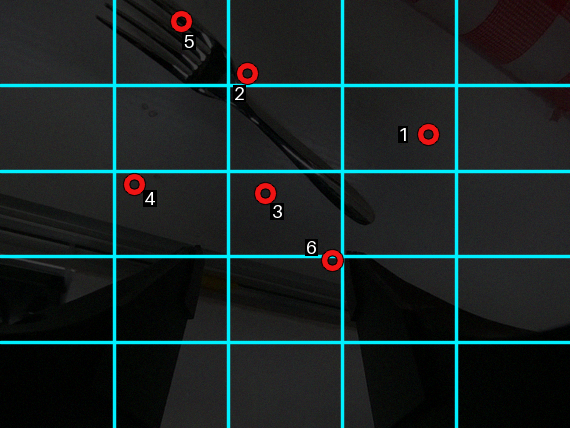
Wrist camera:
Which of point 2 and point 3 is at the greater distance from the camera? Point 3
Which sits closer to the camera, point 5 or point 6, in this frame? Point 5
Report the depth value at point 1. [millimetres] ~209 mm
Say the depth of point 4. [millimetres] ~207 mm
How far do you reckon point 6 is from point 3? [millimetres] ~83 mm
